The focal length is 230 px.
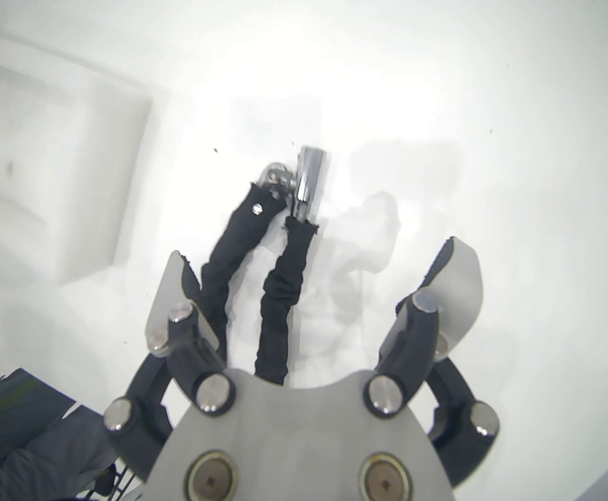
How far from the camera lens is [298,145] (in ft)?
0.529

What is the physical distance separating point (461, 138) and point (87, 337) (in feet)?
1.287

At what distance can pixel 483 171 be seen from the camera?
148mm

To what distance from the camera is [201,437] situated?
0.161ft

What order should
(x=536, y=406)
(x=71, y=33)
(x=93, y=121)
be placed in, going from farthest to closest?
(x=536, y=406), (x=71, y=33), (x=93, y=121)

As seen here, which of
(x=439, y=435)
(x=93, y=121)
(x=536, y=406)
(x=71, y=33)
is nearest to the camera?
(x=439, y=435)

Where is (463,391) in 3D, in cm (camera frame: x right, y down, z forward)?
(5.4, 5.0, 7.2)

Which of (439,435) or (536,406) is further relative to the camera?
(536,406)

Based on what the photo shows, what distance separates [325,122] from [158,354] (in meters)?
0.160

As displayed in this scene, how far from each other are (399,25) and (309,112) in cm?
7.7

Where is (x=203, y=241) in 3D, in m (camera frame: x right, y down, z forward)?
(-0.082, 0.000, 0.188)

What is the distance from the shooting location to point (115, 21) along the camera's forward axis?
155mm

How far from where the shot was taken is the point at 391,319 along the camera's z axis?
0.186 m

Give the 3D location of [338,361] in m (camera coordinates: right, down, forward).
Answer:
(0.033, 0.107, 0.201)

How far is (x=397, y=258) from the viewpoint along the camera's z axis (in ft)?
0.566

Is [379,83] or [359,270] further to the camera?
[359,270]

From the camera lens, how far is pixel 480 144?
145 millimetres

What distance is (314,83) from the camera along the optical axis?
15.1 cm

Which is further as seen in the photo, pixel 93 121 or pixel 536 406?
pixel 536 406

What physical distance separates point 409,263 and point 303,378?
0.141 metres

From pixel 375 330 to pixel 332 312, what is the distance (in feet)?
0.129

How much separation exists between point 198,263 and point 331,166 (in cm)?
13.5

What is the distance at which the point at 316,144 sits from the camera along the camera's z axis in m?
0.160
